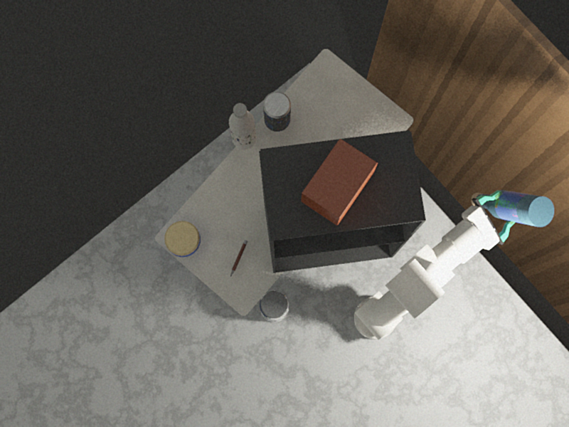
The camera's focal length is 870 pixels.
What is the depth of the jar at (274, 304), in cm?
196.5
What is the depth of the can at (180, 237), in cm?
207.8
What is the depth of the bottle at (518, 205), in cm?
174.0
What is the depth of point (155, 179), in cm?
298.9
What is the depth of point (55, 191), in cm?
298.0
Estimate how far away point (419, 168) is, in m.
2.999
